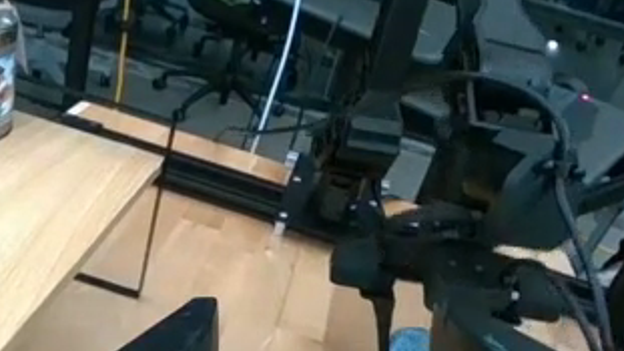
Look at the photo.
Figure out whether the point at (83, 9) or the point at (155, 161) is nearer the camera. The point at (155, 161)
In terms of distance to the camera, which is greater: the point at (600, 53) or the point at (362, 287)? The point at (600, 53)
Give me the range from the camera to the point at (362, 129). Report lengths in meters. 0.721 metres
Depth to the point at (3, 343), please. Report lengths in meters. 0.315 metres
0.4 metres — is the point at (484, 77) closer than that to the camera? No
